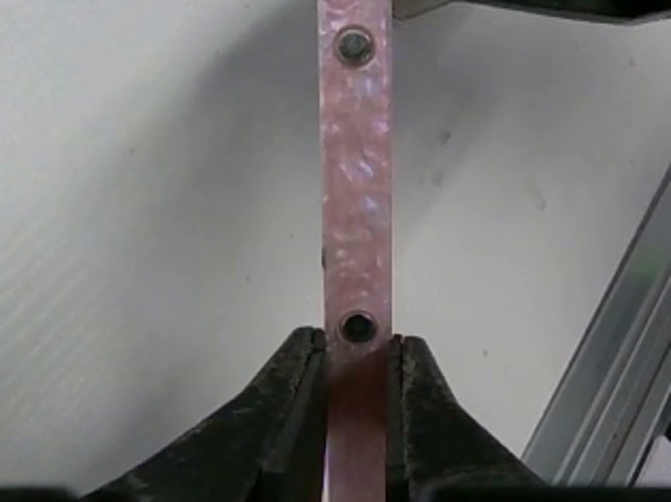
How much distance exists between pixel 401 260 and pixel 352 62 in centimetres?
15.9

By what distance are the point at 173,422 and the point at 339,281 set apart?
4.59 inches

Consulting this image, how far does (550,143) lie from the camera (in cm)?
33.8

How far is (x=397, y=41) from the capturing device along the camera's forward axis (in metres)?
0.293

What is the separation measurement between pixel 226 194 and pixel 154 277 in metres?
0.034

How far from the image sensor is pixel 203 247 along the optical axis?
24.8 centimetres

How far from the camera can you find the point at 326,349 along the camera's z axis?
0.450 ft

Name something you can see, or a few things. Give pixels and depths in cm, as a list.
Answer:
- pink-handled utensil (358, 162): 13.7 cm

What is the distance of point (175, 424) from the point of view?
0.786 ft

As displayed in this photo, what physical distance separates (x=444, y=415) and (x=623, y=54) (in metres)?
0.312

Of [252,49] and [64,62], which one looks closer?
[64,62]

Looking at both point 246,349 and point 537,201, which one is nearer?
point 246,349

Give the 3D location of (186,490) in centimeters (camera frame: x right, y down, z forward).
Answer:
(-1.4, 2.3, 8.0)

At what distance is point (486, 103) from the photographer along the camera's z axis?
1.043 ft

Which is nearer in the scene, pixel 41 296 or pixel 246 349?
pixel 41 296

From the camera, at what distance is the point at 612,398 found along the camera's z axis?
0.352 metres

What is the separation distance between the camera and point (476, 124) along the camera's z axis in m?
0.313

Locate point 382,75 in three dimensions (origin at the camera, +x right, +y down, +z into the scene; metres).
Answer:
(0.008, -0.028, 0.135)
